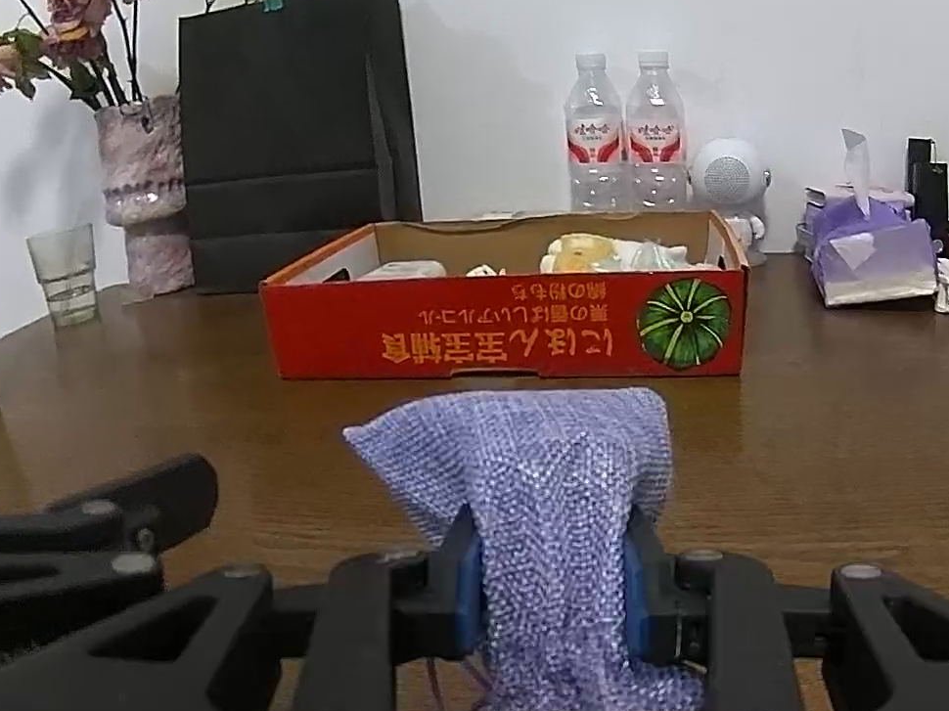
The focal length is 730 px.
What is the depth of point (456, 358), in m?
0.476
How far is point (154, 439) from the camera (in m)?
0.416
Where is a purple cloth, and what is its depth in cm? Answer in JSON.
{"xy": [551, 472], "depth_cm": 13.1}
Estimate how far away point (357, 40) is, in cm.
66.7
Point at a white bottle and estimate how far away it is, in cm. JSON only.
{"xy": [655, 114], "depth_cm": 71.9}
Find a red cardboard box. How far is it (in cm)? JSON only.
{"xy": [334, 322], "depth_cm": 47.5}
